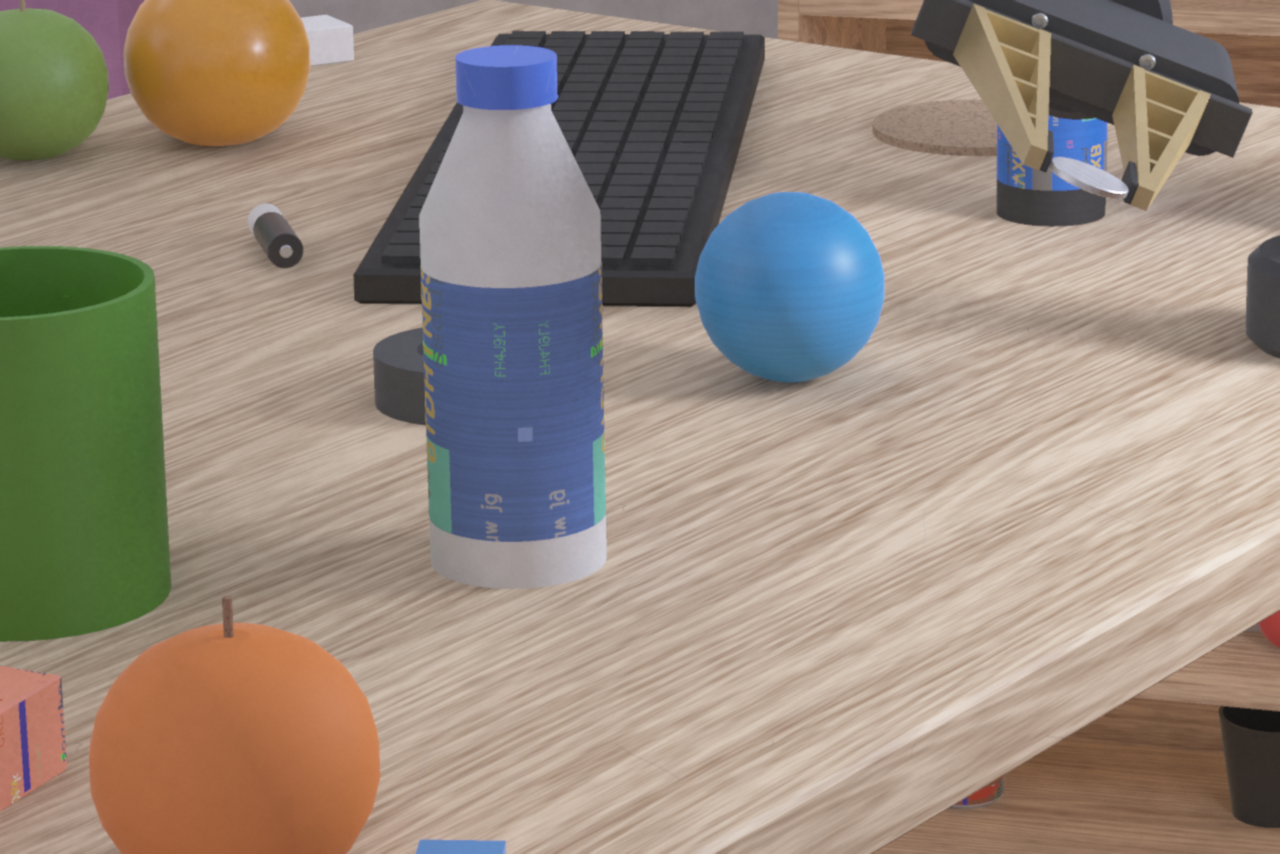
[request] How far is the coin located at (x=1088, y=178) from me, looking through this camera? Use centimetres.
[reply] About 104 centimetres from the camera.
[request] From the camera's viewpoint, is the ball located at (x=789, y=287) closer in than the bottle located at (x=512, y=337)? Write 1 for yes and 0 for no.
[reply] 0
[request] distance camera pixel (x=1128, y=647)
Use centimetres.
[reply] Looks like 117 centimetres.
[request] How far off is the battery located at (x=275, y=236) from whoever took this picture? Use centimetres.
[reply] Looks like 155 centimetres.
